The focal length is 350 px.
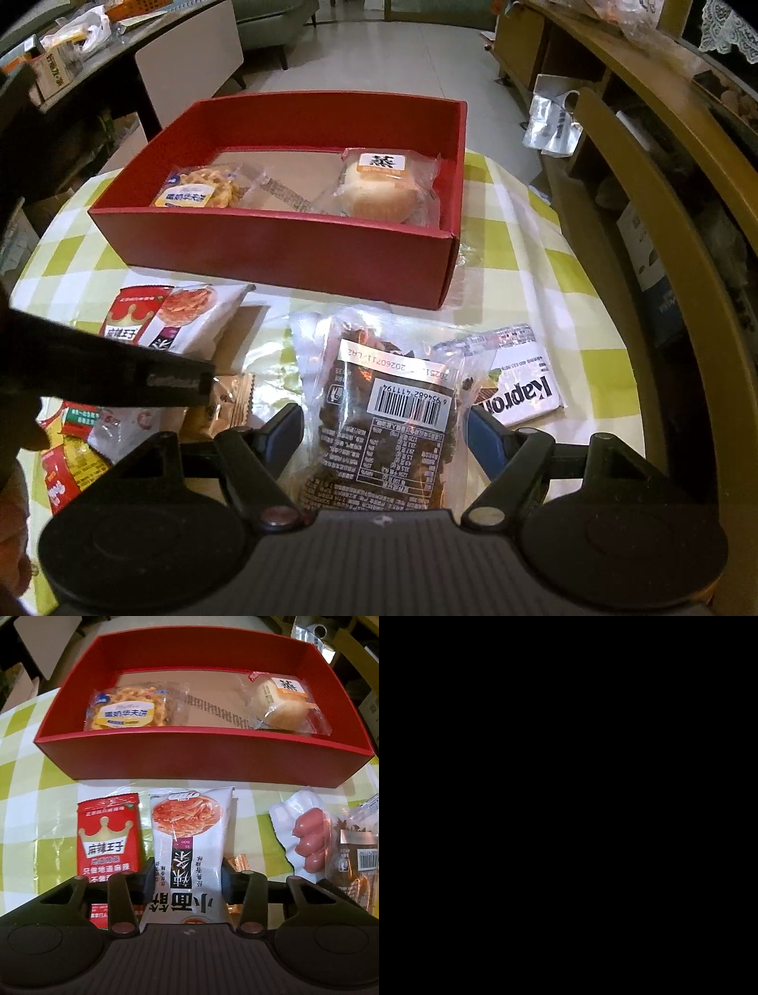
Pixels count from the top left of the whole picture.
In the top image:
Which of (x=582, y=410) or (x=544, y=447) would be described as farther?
(x=582, y=410)

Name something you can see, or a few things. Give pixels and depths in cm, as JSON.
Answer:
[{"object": "white wafer pack", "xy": [516, 379], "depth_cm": 18.8}, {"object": "wrapped bun", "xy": [379, 188], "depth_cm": 23.4}, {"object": "barcode", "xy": [409, 405], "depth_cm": 14.2}, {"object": "orange wrapped sweet", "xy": [227, 403], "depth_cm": 19.2}, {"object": "waffle pack", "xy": [204, 188], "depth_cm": 25.4}, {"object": "red box", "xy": [284, 246], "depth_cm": 20.2}]

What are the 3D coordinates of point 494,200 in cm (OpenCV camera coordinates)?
(10.2, -11.7, 29.3)

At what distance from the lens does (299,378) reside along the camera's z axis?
20.9 centimetres

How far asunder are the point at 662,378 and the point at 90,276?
669mm

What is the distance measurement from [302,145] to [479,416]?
328mm

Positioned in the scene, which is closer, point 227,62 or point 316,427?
point 316,427

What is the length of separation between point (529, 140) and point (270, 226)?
0.63m

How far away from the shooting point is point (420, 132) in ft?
0.96

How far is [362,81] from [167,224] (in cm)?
109.5

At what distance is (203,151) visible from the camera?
0.32m

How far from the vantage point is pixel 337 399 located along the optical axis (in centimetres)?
14.1

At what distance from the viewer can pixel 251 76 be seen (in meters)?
1.05

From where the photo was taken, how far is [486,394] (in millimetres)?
185

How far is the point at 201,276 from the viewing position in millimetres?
248

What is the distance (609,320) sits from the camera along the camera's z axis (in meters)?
0.25

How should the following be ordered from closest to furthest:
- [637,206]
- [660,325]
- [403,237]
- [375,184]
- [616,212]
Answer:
[403,237], [375,184], [637,206], [660,325], [616,212]

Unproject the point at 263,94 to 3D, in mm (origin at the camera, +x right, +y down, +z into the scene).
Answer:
(-117, -232, 277)
